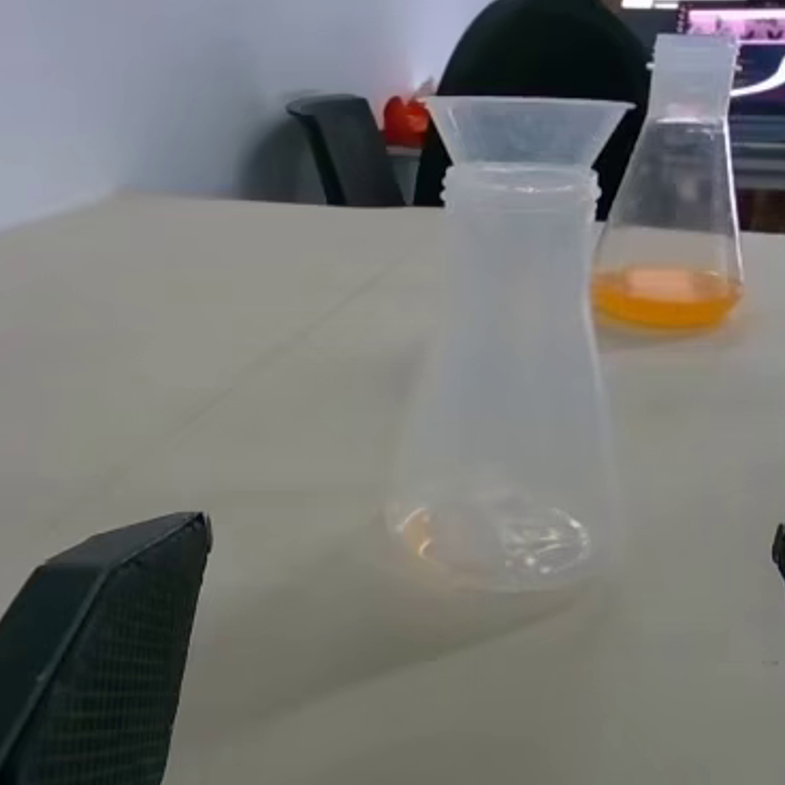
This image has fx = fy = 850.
If I flick the orange liquid sideways toward whichever left-or-right border of the image is farthest, does it go right or left? left
If a person has spotted the orange liquid, is looking leftward in the picture the right advice for finding the funnel? yes
If a sensor reports each object's distance from the lens in meters, which reading would be higher, the orange liquid or the funnel? the orange liquid
If a cord tied at the lens exactly reached the orange liquid, would it be too short for the funnel? no
